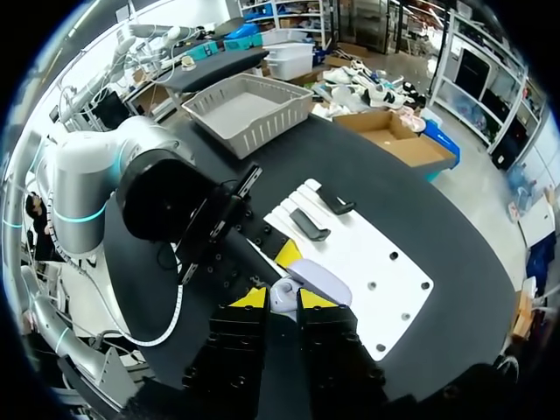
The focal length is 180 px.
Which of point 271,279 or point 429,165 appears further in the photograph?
point 429,165

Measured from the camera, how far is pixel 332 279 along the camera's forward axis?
0.348 feet

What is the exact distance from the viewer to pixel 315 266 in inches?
4.44

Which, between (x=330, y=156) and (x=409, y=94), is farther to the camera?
(x=409, y=94)

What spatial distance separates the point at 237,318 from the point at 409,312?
27.2 centimetres

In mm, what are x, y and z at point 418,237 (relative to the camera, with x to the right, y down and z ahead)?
(240, 32, 265)

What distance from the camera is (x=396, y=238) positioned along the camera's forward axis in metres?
0.271

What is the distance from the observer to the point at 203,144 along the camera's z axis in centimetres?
44.1

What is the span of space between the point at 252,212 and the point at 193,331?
0.253 m

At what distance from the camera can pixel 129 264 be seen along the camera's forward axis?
0.314m

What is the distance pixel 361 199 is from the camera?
1.019 feet

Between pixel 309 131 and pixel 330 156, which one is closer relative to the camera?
pixel 330 156

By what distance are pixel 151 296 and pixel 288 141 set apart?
1.474ft

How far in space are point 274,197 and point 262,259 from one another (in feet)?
0.378

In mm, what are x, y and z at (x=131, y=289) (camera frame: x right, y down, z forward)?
(-341, 156, 287)

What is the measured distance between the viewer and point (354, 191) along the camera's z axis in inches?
12.59

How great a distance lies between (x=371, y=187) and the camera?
31.9 cm

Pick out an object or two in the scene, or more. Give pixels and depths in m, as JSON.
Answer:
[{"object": "open lid", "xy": [324, 280], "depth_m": 0.105}]
